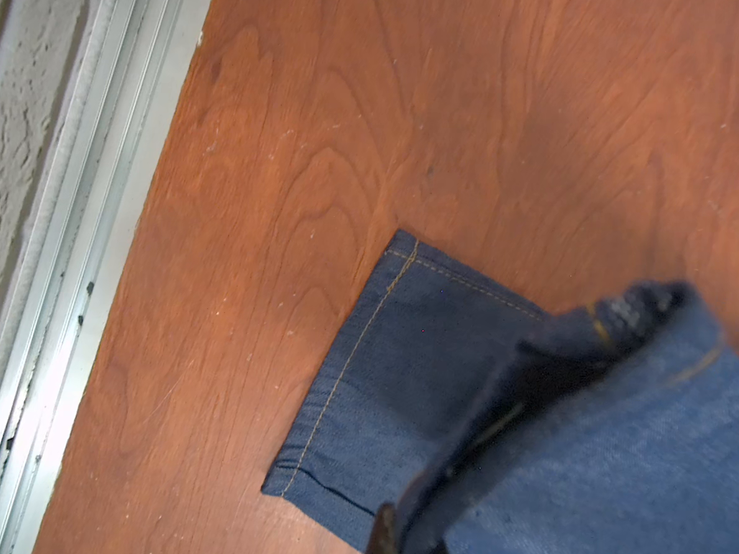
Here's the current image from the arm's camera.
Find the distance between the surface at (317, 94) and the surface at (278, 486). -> ~21.6 cm
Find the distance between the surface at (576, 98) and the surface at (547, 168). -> ~4.2 cm
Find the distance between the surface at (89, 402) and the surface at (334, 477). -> ~14.9 cm
